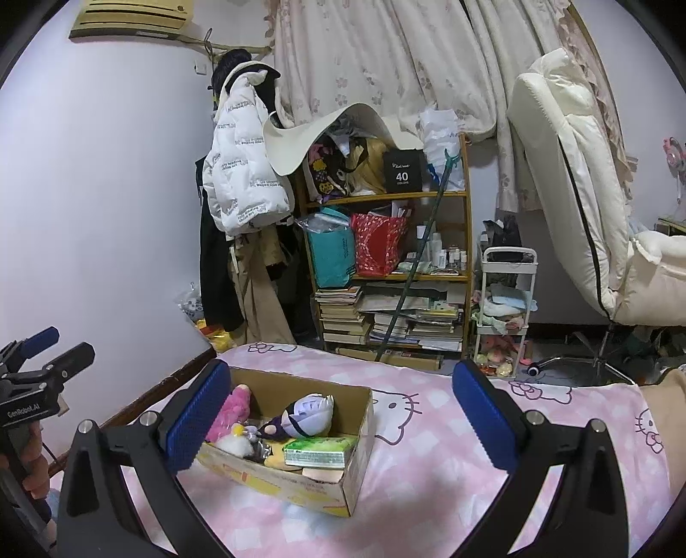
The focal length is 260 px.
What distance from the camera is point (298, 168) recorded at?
3.388 ft

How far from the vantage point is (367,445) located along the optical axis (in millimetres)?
291

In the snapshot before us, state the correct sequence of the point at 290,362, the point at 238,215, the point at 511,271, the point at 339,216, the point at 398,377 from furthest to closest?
the point at 339,216 > the point at 238,215 > the point at 511,271 > the point at 290,362 > the point at 398,377

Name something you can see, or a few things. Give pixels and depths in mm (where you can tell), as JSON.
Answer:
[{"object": "cardboard box", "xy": [300, 485], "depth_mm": 209}, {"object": "shelf", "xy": [409, 277]}]

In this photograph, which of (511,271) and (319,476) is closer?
(319,476)

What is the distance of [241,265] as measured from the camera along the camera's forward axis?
1109 millimetres

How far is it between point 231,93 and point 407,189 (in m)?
0.869

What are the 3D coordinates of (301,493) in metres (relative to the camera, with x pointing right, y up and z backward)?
(-0.044, -0.226, -0.220)

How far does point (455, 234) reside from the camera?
3.649ft

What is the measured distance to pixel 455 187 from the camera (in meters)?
0.853

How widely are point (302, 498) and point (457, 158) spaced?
40.09 inches

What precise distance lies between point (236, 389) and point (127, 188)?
3.759 feet

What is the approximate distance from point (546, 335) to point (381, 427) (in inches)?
49.14

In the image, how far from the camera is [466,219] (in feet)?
2.841

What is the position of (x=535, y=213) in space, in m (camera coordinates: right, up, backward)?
(0.867, 0.322, -0.919)

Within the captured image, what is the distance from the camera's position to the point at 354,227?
1.051 meters

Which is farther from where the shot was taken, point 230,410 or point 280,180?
point 280,180

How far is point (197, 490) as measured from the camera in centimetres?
25.7
